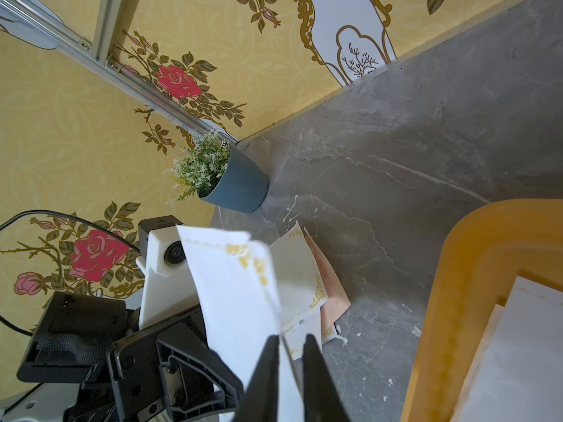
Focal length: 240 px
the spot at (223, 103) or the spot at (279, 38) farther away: The spot at (223, 103).
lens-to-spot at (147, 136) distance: 701 mm.
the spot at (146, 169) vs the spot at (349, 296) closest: The spot at (349, 296).
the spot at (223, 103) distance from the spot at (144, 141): 252 mm.
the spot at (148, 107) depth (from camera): 707 mm.
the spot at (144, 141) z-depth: 695 mm.
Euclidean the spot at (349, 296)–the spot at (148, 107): 733 mm.
